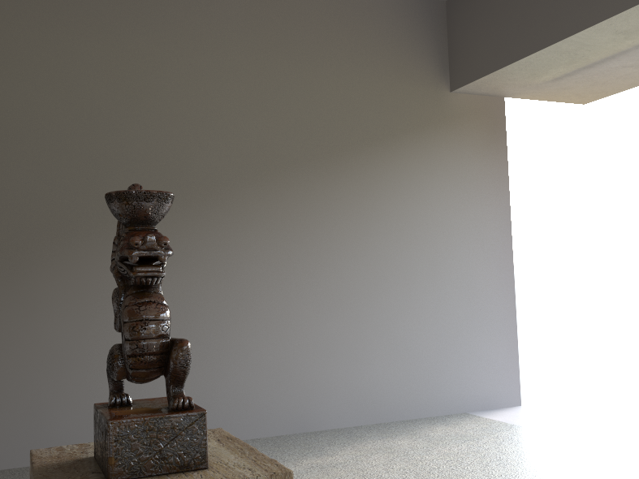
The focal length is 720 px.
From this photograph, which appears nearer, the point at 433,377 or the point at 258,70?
the point at 258,70

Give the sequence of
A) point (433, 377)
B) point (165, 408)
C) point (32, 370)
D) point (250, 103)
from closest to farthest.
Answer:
point (165, 408) < point (32, 370) < point (250, 103) < point (433, 377)

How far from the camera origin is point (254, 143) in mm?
4628

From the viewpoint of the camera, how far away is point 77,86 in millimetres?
4219

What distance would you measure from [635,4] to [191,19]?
8.46ft

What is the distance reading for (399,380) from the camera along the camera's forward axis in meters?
4.91

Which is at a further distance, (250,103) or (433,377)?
(433,377)

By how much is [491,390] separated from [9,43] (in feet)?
12.7

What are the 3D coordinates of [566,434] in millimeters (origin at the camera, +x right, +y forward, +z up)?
(1464, 4261, -1158)

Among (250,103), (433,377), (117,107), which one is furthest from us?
(433,377)

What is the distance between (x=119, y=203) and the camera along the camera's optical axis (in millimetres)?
939

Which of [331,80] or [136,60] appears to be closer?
[136,60]

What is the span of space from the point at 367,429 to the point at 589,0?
9.51 feet

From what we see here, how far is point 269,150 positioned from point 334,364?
1.46 metres

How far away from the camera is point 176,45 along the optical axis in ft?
14.7

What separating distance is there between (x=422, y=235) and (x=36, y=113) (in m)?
2.62

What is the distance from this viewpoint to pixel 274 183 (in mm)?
4665

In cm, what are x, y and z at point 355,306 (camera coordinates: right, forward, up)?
(24, 483, -45)

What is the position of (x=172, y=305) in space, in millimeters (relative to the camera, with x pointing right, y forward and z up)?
(-883, 4342, -398)

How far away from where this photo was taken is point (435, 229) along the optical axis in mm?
5121

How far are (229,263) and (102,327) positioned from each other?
0.84 meters

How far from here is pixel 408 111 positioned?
5.11m

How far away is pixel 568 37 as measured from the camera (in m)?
4.15
